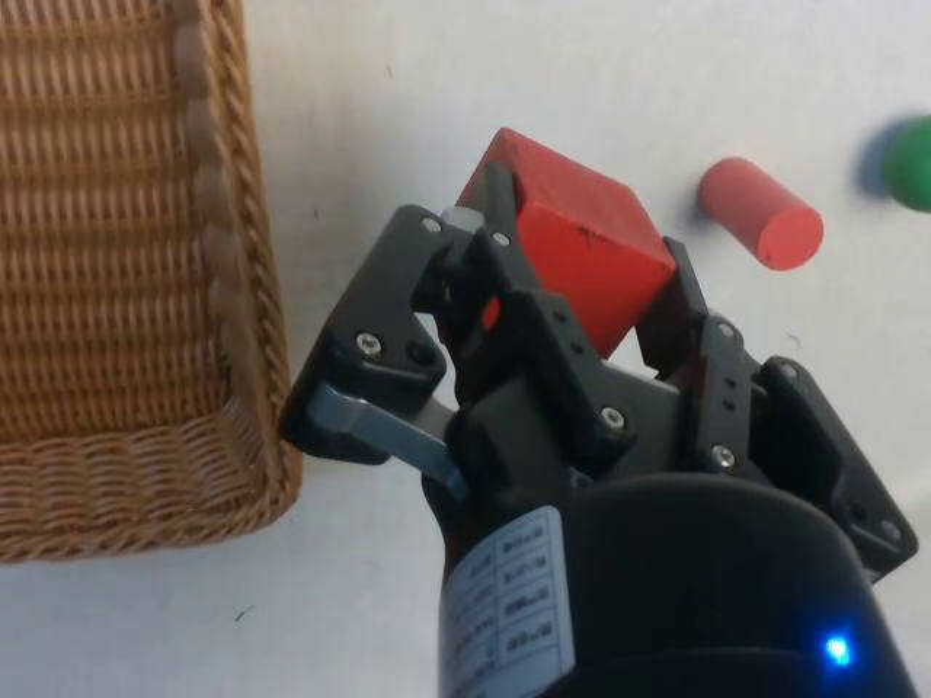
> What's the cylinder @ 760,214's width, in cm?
About 2.7cm
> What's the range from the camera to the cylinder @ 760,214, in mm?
About 364mm
